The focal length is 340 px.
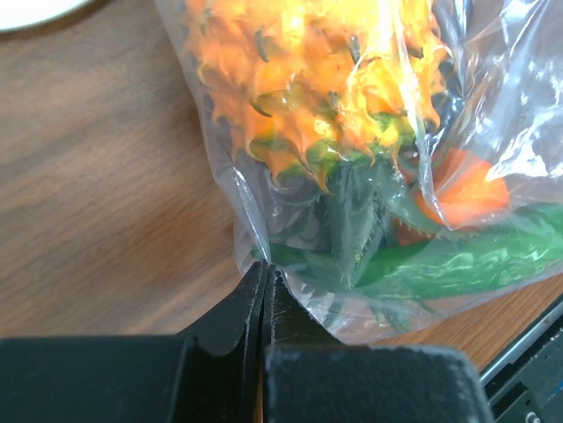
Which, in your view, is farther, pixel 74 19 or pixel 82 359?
pixel 74 19

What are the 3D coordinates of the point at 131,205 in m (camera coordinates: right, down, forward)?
(-0.083, -0.005, 0.181)

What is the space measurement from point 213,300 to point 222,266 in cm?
2.2

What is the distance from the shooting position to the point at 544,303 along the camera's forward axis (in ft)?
1.073

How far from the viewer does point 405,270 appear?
0.158m

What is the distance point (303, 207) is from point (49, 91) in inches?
5.15

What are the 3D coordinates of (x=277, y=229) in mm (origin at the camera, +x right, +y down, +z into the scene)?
(-4, 7, 156)

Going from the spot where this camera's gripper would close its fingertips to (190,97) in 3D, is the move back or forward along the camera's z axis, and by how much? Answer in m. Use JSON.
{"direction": "forward", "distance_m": 0.033}

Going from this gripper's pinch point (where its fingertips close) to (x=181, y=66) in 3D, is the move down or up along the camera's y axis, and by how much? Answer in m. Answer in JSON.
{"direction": "up", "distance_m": 0.101}

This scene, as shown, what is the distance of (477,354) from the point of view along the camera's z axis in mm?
307

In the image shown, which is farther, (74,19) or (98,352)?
(74,19)

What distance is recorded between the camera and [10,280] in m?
0.168

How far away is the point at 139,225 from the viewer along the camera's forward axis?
185 millimetres

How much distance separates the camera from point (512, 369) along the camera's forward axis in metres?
0.333

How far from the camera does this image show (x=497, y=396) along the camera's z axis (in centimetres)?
33.0

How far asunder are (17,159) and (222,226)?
0.340 feet

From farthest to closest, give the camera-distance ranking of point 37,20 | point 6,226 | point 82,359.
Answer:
point 6,226 → point 37,20 → point 82,359

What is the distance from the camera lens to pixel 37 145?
161mm

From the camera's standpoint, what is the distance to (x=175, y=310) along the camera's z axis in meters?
0.201

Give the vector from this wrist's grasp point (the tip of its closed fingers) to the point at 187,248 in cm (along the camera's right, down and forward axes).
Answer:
(-4.9, -0.5, 4.8)

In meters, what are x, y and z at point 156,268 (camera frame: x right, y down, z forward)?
(-0.074, 0.030, 0.192)

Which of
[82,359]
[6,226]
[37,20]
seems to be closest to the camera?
[82,359]

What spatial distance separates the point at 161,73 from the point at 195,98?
21 millimetres

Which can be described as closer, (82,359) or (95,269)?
(82,359)

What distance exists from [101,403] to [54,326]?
18.9 centimetres

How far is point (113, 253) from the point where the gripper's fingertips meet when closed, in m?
0.092

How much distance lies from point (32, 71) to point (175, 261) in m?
0.113
